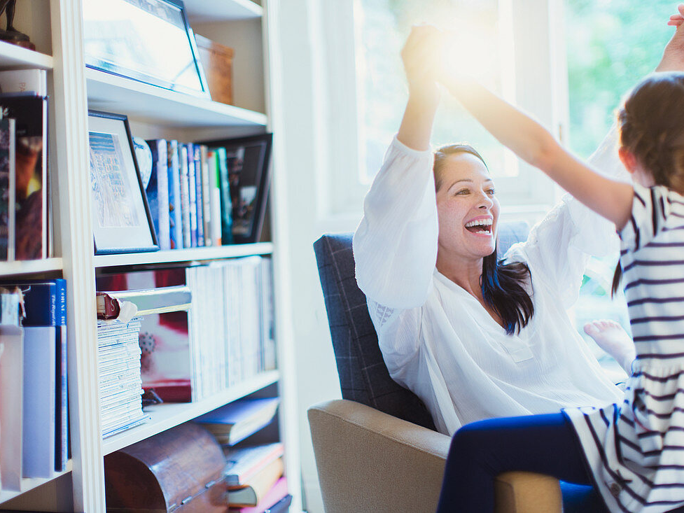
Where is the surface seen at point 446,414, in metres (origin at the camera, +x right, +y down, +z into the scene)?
(0.19, 0.29, 1.20)

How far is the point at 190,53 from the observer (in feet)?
5.35

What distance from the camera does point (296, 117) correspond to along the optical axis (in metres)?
2.13

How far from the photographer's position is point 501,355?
1231 millimetres

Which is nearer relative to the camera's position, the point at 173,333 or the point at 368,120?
the point at 173,333

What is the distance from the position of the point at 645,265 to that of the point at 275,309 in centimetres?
115

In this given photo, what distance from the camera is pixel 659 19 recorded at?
80.9 inches

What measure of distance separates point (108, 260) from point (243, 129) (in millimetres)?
697

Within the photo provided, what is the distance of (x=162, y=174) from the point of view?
5.01 feet

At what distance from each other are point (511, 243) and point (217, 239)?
2.47 ft

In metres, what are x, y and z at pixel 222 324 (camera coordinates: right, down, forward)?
(-0.31, 0.17, 1.65)

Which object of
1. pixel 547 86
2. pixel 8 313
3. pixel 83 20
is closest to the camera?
pixel 8 313

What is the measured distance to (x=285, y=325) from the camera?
1.86 m

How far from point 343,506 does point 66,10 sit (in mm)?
1039

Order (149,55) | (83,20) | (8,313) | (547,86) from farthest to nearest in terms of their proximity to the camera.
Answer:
1. (547,86)
2. (149,55)
3. (83,20)
4. (8,313)

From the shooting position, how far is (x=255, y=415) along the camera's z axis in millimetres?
1710

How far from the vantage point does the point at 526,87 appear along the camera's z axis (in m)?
2.10

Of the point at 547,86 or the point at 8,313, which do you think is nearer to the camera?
the point at 8,313

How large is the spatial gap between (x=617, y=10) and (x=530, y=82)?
370 mm

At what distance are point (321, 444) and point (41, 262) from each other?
0.61 m

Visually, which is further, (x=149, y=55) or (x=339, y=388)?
(x=339, y=388)

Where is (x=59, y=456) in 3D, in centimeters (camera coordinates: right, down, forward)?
(-49, 35, 112)

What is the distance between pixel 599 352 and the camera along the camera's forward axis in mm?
2206
